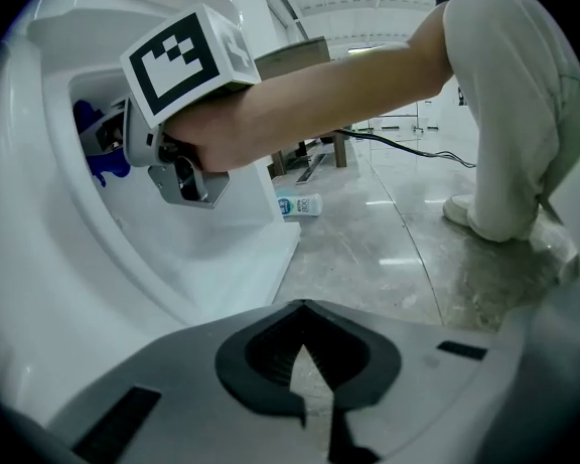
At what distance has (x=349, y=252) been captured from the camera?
0.310 meters

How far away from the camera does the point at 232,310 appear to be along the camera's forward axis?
207mm

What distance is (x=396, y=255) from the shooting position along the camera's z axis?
0.266 m

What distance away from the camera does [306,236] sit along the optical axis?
39.6 cm

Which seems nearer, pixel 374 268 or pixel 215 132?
pixel 215 132

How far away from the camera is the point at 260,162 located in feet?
0.927

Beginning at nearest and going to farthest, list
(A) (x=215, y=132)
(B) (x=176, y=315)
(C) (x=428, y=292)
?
(A) (x=215, y=132)
(B) (x=176, y=315)
(C) (x=428, y=292)

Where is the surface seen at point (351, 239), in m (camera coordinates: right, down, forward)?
(0.145, 0.017, 0.340)

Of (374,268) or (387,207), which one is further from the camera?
(387,207)

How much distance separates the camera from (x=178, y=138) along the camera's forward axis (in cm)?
9.5

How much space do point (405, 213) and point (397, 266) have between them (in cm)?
20.0

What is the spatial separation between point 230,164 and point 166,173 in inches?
2.58

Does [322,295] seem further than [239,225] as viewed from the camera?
No

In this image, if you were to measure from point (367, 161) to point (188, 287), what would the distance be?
3.530 ft

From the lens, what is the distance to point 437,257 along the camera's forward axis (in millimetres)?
225

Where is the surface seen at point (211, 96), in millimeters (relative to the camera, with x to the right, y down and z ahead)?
(-53, -89, 74)

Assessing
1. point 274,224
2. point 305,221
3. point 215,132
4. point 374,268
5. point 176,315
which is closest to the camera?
point 215,132

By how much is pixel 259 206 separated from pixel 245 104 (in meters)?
0.243

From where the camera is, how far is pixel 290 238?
0.325 m

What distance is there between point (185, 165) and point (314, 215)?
1.242 ft

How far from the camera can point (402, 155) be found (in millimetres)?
850

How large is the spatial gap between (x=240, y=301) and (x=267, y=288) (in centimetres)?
4.7

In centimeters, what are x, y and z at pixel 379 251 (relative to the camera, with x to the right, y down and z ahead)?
(18.6, 4.1, 28.8)
